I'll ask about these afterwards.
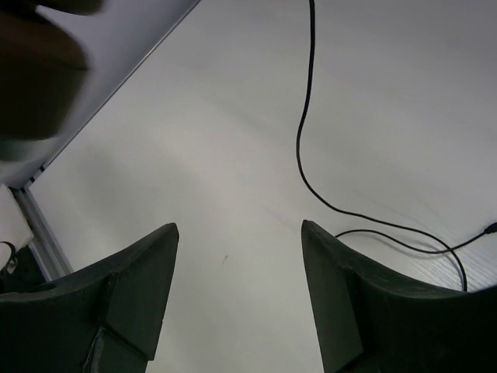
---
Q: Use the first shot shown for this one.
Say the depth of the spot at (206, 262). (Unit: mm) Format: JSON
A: {"value_mm": 400}
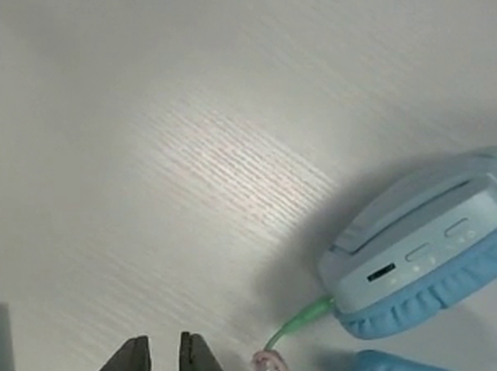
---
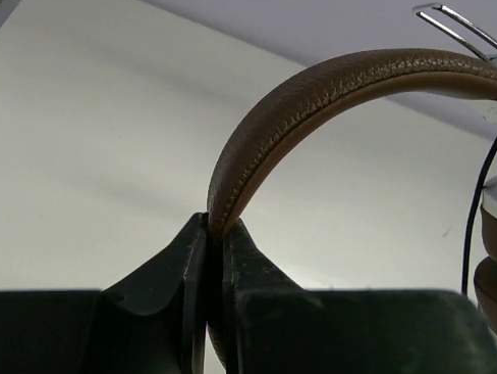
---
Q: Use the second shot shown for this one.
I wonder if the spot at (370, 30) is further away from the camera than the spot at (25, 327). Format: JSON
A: {"value": true}
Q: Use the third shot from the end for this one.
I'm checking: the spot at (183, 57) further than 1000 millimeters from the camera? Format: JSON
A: {"value": false}
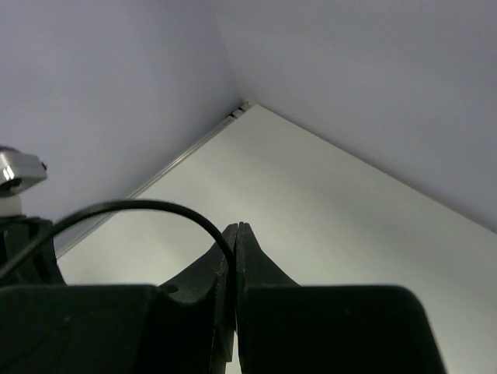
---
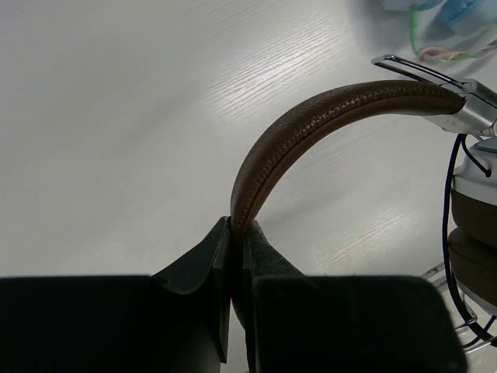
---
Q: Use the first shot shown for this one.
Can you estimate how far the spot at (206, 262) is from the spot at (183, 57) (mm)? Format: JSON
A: {"value_mm": 391}
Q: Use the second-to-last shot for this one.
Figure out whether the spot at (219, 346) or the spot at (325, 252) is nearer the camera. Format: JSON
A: {"value": "spot at (219, 346)"}
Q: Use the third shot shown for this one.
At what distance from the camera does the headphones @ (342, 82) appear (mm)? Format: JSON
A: {"value_mm": 116}
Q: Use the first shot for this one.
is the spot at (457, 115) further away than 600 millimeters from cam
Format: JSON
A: {"value": false}
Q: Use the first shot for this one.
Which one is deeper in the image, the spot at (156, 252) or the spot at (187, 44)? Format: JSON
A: {"value": "spot at (187, 44)"}
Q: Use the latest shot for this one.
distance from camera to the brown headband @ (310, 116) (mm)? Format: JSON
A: {"value_mm": 113}
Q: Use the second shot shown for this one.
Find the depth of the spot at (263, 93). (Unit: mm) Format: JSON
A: {"value_mm": 388}
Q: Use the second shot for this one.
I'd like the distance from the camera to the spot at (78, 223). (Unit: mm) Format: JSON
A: {"value_mm": 350}
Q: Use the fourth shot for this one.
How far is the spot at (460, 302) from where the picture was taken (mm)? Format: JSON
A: {"value_mm": 412}
